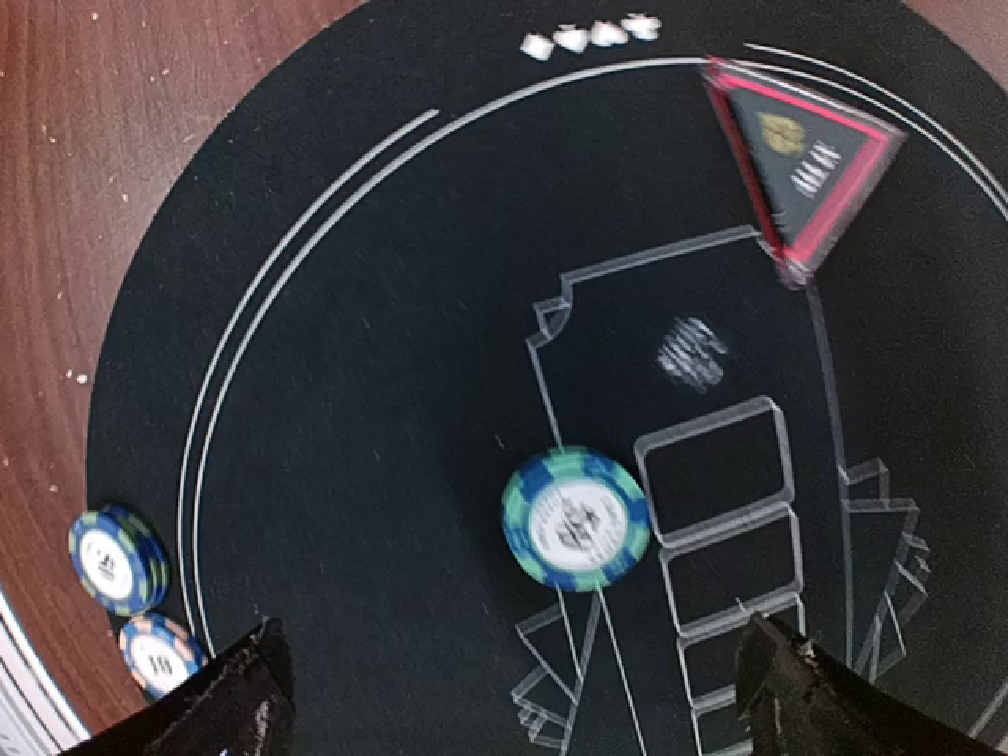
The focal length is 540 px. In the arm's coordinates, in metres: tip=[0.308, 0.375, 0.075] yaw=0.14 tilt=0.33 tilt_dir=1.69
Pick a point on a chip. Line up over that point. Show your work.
Chip: at (575, 507)
Going straight down, the gripper lands at: (518, 555)
Gap right in the picture: about 0.016 m
Gap up in the picture: about 0.014 m
Picture right, in the arm's axes = (cos(yaw), sin(yaw)) = (cos(0.14), sin(0.14)) = (0.990, 0.140)
Picture up, in the arm's axes = (-sin(yaw), cos(yaw)) = (-0.140, 0.990)
Move = gap right * picture right + gap up * picture up = 0.016 * (0.990, 0.140) + 0.014 * (-0.140, 0.990) = (0.014, 0.016) m
Target = tip + move = (0.308, 0.375) + (0.014, 0.016) = (0.322, 0.391) m
Distance to move = sqrt(0.014^2 + 0.016^2) = 0.021 m
Lined up before moving (within 0.02 m)? 0.021 >= 0.02, so no
